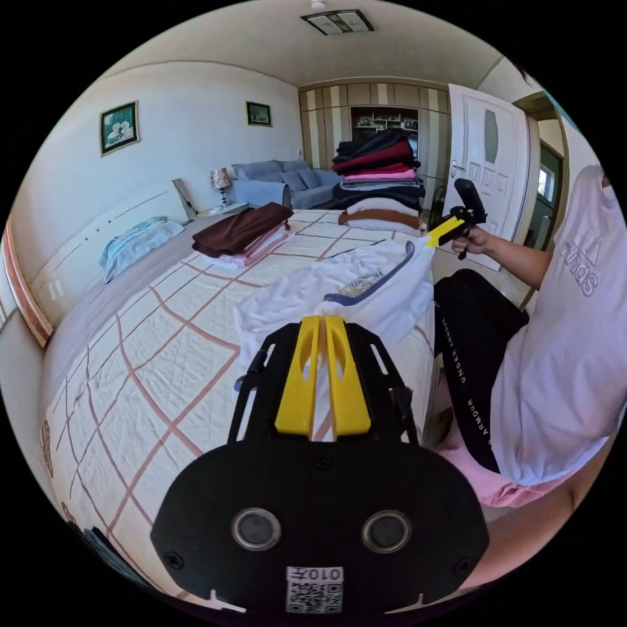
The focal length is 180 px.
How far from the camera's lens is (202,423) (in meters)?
0.217

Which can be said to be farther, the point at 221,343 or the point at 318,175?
the point at 318,175

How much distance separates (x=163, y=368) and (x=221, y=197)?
7.846 ft

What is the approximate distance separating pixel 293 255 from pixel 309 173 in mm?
3142

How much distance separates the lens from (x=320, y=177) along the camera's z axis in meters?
2.792

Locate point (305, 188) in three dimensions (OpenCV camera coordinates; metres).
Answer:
(-0.159, -2.144, 2.531)

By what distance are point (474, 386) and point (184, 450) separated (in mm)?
551

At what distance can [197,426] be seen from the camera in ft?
0.697

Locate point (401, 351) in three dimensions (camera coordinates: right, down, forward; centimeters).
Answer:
(14.8, 5.3, 29.3)

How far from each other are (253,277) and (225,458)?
49.3cm

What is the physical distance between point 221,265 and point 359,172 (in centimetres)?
61.3

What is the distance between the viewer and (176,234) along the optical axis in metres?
1.135

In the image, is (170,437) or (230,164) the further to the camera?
(230,164)

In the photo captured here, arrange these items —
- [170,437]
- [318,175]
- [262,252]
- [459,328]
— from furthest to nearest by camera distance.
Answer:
[318,175] > [262,252] > [459,328] > [170,437]

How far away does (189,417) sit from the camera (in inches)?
8.76

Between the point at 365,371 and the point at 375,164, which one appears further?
the point at 375,164

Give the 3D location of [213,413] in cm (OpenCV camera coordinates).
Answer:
(-15.2, 13.9, 22.9)

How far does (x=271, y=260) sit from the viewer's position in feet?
1.814

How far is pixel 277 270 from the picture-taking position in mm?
500

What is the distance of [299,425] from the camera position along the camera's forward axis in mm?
62

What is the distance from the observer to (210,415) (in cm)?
22.6

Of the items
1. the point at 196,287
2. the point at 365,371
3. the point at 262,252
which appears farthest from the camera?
the point at 262,252

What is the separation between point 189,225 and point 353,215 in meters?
1.475
